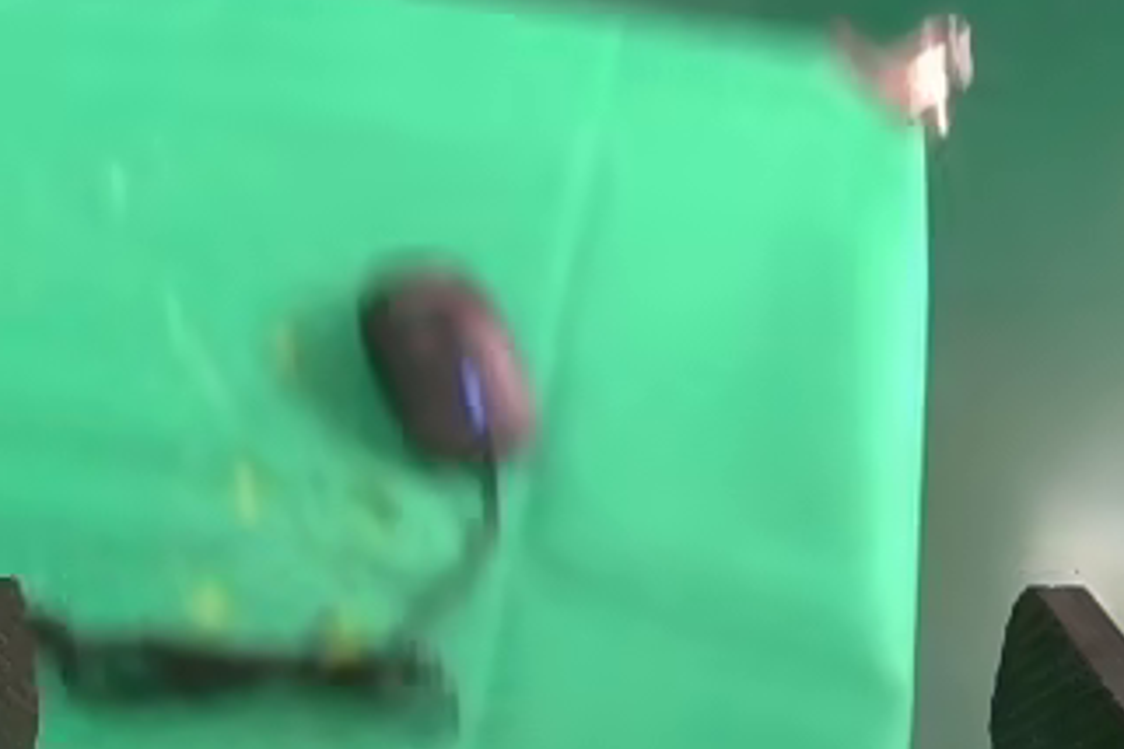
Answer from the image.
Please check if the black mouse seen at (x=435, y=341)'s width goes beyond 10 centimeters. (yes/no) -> No.
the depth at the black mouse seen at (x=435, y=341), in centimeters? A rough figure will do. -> Somewhere near 59 centimeters.
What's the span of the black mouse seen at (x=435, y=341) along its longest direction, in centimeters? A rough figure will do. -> That's around 9 centimeters.
